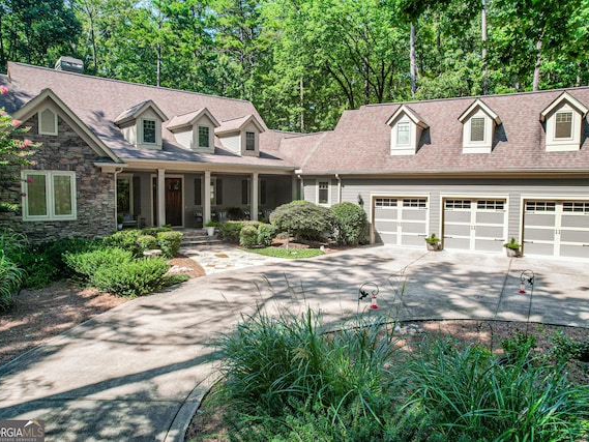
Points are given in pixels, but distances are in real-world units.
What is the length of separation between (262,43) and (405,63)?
12651mm

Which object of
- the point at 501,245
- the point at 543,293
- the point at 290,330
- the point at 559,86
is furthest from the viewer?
the point at 559,86

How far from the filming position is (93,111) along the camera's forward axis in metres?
17.5

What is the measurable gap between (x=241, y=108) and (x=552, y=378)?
72.0ft

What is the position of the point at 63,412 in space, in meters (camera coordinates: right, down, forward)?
(-2.53, 2.11, 4.48)

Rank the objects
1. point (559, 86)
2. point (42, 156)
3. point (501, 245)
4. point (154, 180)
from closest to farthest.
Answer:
1. point (42, 156)
2. point (501, 245)
3. point (154, 180)
4. point (559, 86)

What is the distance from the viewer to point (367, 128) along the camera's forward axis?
1956cm

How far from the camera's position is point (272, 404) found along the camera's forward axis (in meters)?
3.91

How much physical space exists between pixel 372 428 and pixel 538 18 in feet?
29.8

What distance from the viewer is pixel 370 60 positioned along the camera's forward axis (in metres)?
30.3

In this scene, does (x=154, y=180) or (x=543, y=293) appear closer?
(x=543, y=293)

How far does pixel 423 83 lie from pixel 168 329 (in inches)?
925

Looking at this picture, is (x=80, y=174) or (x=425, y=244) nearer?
(x=80, y=174)

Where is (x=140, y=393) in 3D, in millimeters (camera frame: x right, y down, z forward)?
(-1850, 2079, 4868)

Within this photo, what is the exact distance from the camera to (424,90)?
81.9ft

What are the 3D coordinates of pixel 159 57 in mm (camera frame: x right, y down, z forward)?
(-10421, -12704, 31376)

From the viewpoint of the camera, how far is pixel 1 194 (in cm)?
1143

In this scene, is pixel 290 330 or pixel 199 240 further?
pixel 199 240

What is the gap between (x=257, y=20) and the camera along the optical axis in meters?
34.6

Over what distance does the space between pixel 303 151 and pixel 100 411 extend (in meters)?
18.5

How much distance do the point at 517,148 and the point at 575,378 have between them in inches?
481

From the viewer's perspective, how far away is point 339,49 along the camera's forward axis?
28.5 m

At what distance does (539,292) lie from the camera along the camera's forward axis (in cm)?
956
